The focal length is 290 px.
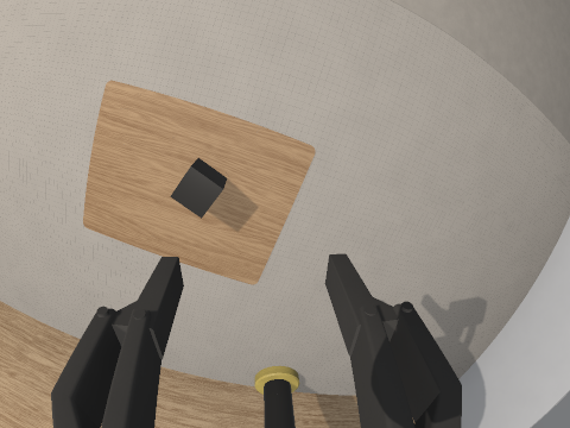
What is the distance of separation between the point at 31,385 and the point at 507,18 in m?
2.07

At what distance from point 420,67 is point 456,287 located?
15.38 inches

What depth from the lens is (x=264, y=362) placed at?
502 millimetres

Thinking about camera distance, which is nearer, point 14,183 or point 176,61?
point 176,61

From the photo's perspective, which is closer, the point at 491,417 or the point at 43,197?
the point at 43,197

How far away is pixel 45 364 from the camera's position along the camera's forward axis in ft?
1.43

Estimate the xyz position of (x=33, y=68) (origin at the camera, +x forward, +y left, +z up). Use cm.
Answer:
(26.0, 34.6, 20.8)

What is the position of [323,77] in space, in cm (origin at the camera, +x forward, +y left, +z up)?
(32.0, -4.8, 16.2)

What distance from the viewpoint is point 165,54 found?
0.946 feet

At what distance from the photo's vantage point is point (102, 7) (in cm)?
24.9

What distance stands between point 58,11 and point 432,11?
118.7 cm

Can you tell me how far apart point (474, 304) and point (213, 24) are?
673 mm

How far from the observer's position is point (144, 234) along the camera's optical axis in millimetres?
377

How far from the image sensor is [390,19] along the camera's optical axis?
0.29 metres

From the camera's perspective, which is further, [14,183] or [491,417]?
[491,417]

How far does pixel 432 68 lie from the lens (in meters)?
0.32

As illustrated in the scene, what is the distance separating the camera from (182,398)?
538mm

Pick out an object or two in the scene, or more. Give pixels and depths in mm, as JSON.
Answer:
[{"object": "cube", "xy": [200, 188], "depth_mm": 313}]
